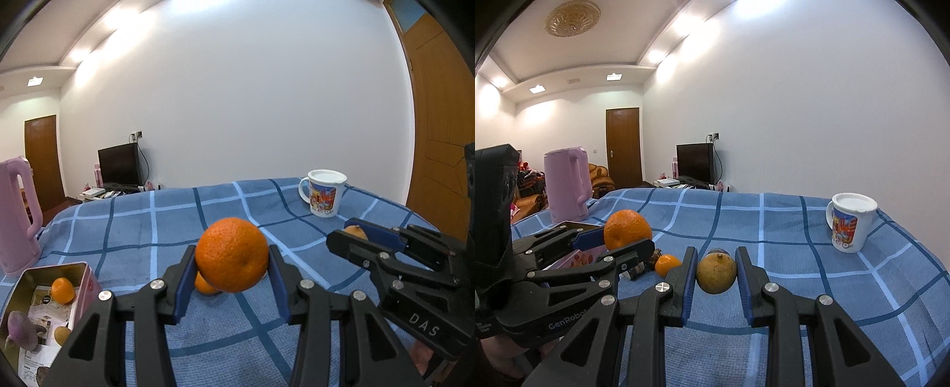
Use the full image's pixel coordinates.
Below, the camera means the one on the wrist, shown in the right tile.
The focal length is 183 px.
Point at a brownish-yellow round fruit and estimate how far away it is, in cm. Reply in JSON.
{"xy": [716, 274], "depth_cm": 10.1}
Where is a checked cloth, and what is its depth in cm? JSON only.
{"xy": [772, 238], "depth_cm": 36.3}
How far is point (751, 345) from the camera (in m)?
0.139
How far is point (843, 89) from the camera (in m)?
0.794
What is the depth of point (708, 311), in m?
0.194
